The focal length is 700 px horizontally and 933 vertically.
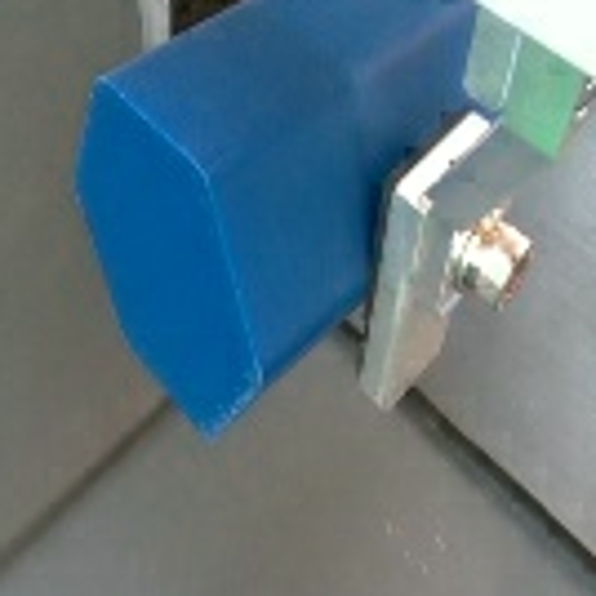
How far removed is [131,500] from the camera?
0.318 m

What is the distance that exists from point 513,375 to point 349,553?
10.4cm

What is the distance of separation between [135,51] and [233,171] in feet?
0.808

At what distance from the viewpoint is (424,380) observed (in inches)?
14.25

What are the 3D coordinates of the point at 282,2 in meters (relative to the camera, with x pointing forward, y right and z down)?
(0.137, -0.003, -0.042)

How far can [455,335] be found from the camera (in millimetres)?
357

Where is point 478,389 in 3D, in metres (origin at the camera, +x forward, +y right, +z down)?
(0.351, 0.089, 0.035)

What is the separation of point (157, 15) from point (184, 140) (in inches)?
1.82

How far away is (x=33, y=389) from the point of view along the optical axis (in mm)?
298

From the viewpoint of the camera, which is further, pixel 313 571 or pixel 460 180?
pixel 313 571

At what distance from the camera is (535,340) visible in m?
0.343

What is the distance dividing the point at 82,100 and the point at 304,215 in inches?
8.94

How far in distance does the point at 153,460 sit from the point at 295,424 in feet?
0.239

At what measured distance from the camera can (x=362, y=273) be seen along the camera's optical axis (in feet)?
0.427

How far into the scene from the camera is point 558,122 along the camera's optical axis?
0.346 ft

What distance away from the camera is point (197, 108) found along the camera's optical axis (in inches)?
4.41

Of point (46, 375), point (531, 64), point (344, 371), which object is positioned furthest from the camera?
point (344, 371)

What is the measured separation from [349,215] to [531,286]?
243 millimetres

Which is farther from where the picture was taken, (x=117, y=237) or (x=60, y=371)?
(x=60, y=371)

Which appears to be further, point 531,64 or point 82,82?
point 82,82

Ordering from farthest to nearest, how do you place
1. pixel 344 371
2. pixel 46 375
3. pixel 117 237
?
pixel 344 371
pixel 46 375
pixel 117 237

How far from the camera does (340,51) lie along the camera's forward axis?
0.129 m

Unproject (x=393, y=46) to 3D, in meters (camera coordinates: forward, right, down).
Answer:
(0.132, 0.017, -0.034)
